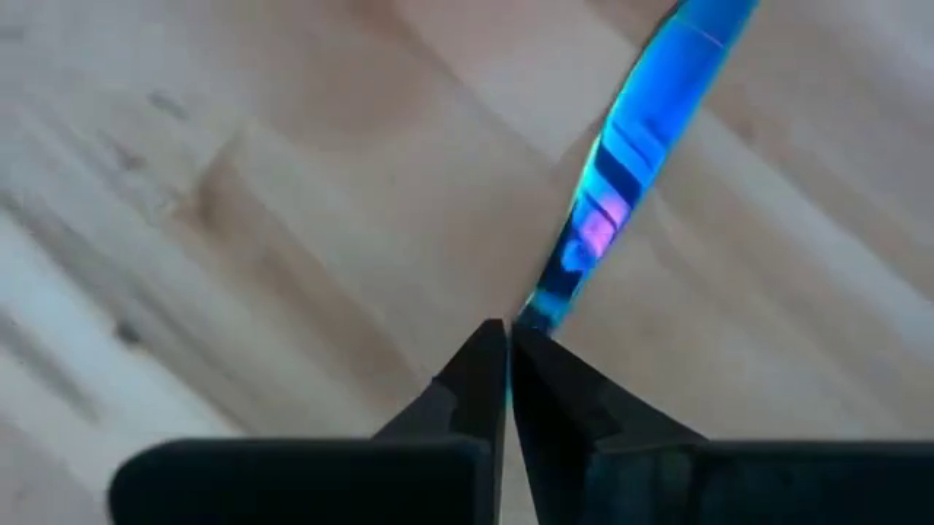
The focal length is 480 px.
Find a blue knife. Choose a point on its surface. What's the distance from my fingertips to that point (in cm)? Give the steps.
Where the fingertips would meet: at (511, 340), depth ~ 10.9 cm
Blue knife: at (631, 183), depth ~ 13.5 cm
Forward = object depth - fingertip depth = 13.5 - 10.9 = 2.6 cm
Right of the fingertips ~ 3.7 cm
Down from the fingertips ~ -4.1 cm
Total distance = sqrt(forward**2 + right**2 + down**2) = sqrt(2.6**2 + 3.7**2 + (-4.1)**2) = 6.1 cm
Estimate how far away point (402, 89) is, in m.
0.140
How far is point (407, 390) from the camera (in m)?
0.146
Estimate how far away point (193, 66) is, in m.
0.145
